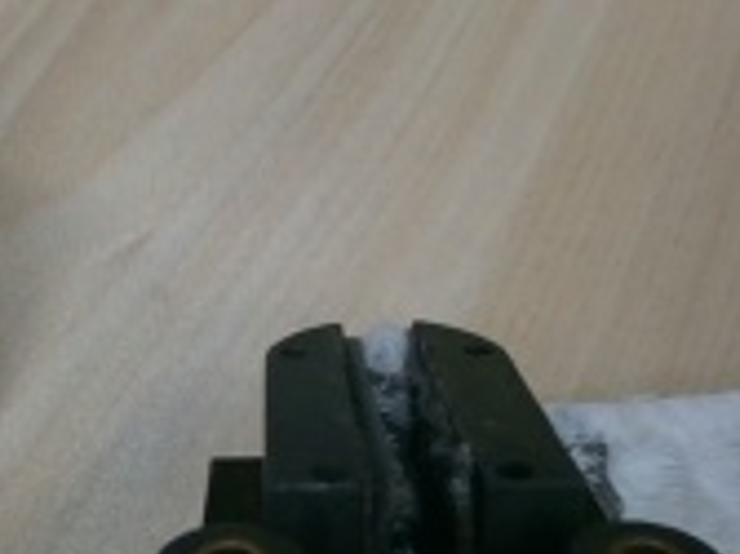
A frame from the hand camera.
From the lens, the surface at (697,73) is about 0.149 m away.
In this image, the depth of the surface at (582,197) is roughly 0.136 m.
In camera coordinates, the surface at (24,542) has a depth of 0.107 m.
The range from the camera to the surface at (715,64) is 0.150 m.
